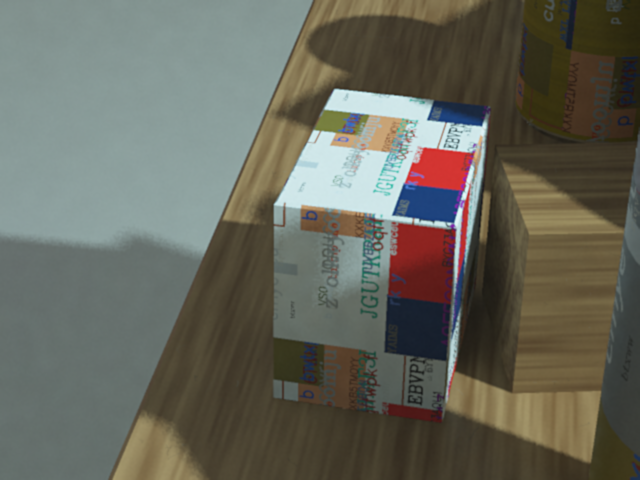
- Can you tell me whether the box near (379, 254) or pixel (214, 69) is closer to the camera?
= box near (379, 254)
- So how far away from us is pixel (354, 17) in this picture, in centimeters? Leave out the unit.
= 69.3
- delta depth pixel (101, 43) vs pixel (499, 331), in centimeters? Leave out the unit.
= 225.4
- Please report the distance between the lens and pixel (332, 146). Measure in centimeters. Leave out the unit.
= 43.0
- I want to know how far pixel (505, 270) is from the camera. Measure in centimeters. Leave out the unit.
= 44.6
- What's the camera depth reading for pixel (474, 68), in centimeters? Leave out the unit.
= 64.5
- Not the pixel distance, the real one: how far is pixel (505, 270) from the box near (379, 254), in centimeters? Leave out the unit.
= 6.1
